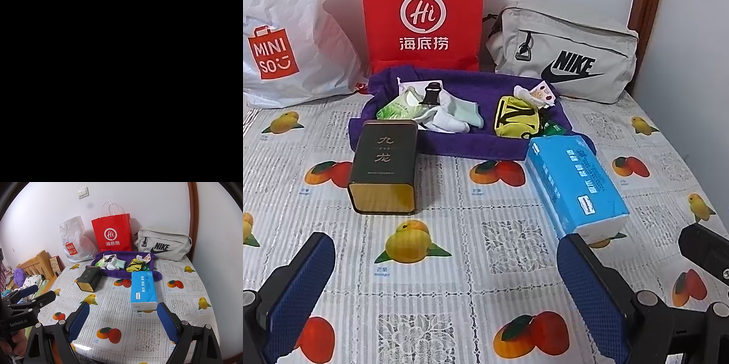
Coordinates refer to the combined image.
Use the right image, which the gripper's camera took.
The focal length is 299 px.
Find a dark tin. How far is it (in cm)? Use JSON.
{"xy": [385, 167], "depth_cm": 35.0}
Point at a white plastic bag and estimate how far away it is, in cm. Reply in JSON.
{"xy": [281, 31], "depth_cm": 41.0}
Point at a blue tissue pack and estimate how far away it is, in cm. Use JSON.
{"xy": [577, 186], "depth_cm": 34.4}
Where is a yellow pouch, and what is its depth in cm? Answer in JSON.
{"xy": [517, 118], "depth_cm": 48.8}
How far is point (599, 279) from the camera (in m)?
0.08
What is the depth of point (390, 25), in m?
0.53
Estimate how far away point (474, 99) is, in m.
0.57
